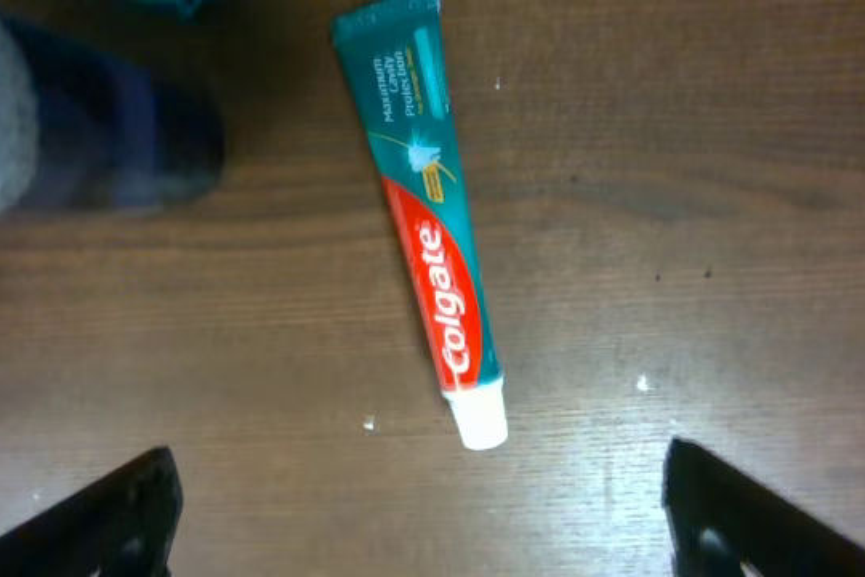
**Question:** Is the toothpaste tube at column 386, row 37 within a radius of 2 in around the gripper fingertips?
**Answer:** no

